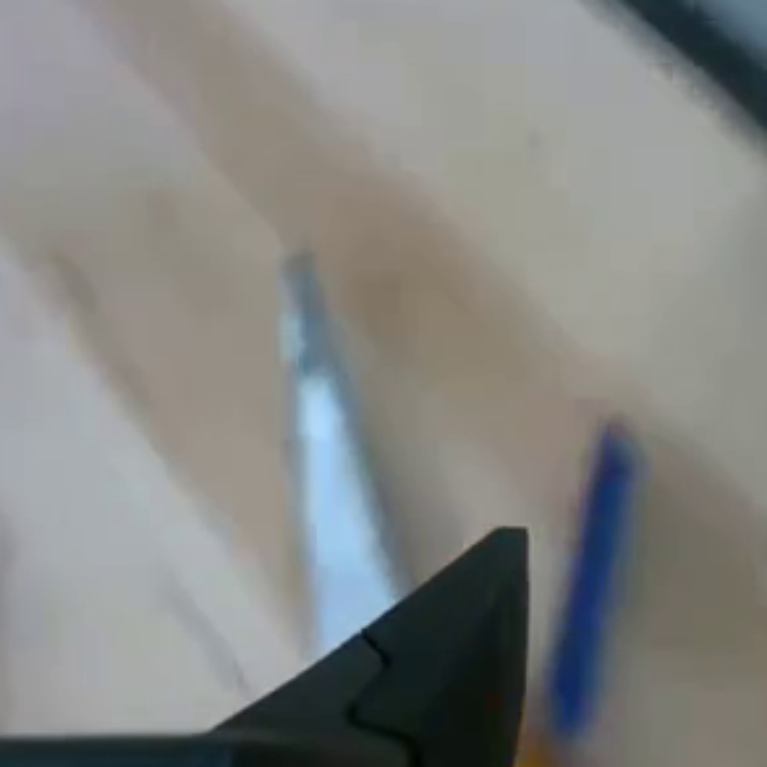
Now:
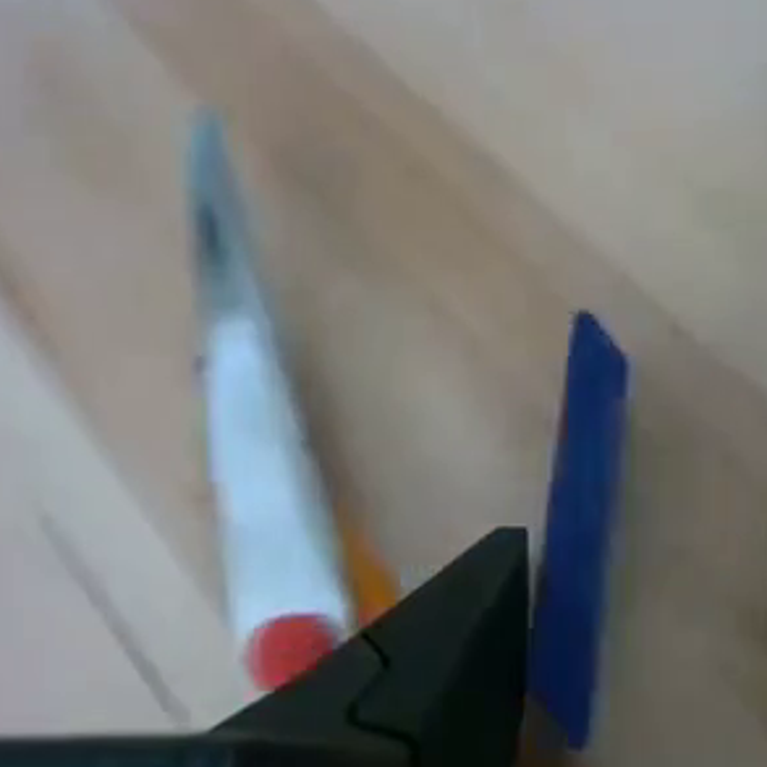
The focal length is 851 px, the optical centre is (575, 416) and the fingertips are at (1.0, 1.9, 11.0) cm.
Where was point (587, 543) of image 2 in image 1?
[599, 587]
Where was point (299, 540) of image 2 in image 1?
[374, 582]
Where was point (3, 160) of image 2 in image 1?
[121, 270]
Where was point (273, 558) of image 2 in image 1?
[352, 596]
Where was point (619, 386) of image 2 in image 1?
[629, 470]
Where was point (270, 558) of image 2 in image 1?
[349, 596]
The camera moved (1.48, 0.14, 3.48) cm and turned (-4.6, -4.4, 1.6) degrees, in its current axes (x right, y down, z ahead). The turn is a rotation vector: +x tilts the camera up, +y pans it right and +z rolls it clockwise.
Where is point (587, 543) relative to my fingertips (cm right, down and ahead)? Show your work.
Same point in image 1: (599, 587)
Lens distortion: small
Corrected for the turn = (599, 587) rotated by (4.6, 4.4, -1.6) degrees = (668, 516)
Parallax in x = 668 − 587 = 81 px
Pixels from centre = 668 − 575 = 93 px
Depth = (focal length × move right − pixels from centre × move ahead) ÷ parallax = (851 × 1.48 − 93 × 3.48) ÷ 81 = (1259.48 − 323.64) ÷ 81 = 935.84 ÷ 81 = 11.6 cm
Right of the camera = (x − centre x) × depth ÷ focal length = (587 − 575) × 11.6 ÷ 851 = 0.2 cm
Down from the camera = (y − centre y) × depth ÷ focal length = (543 − 416) × 11.6 ÷ 851 = 1.7 cm
Offset = (right, down, depth) − fingertips = (0.2, 1.7, 11.6) − (1.0, 1.9, 11.0) = (-0.8, -0.2, 0.6) cm
If I closed now, would that point be between the fingertips? maybe
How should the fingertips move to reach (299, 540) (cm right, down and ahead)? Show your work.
Same point in image 1: (374, 582)
Lens distortion: small
Corrected for the turn = (374, 582) rotated by (4.6, 4.4, -1.6) degrees = (448, 515)
Parallax in x = 448 − 299 = 149 px
Pixels from centre = 448 − 575 = -127 px
Depth = (focal length × move right − pixels from centre × move ahead) ÷ parallax = (851 × 1.48 − (-127) × 3.48) ÷ 149 = (1259.48 − (-441.96)) ÷ 149 = 1701.44 ÷ 149 = 11.4 cm
Right of the camera = (x − centre x) × depth ÷ focal length = (299 − 575) × 11.4 ÷ 851 = -3.7 cm
Down from the camera = (y − centre y) × depth ÷ focal length = (540 − 416) × 11.4 ÷ 851 = 1.7 cm
Offset = (right, down, depth) − fingertips = (-3.7, 1.7, 11.4) − (1.0, 1.9, 11.0) = (-4.7, -0.2, 0.4) cm
If I closed now, would that point be between the fingertips? maybe
